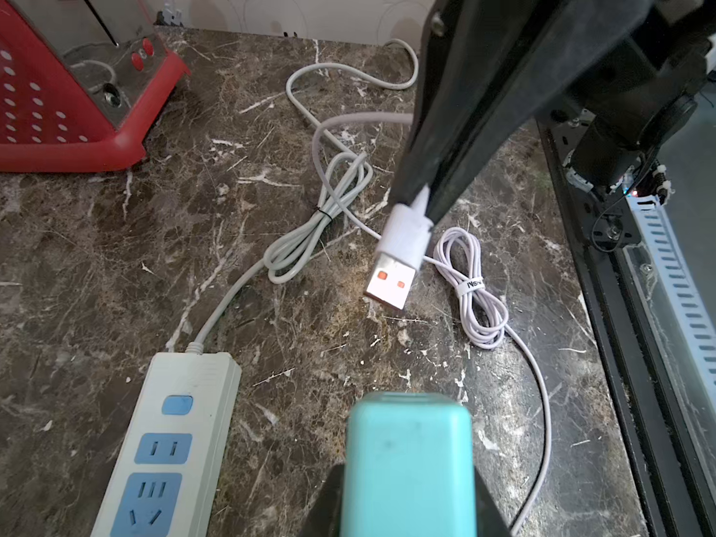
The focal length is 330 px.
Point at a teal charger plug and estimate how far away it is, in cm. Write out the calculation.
Position in the image: (407, 502)
Edges: (343, 489), (474, 489)
Size in pixels = 474 - 343 = 131 px
Physical size ~ 2.6 cm
Depth = focal length * physical size / size in pixels = 330 * 2.6 / 131 = 6.5 cm
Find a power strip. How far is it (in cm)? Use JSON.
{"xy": [150, 528], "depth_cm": 20.4}
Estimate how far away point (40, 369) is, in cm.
26.9
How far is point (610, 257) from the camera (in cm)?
37.0
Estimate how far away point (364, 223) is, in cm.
36.3
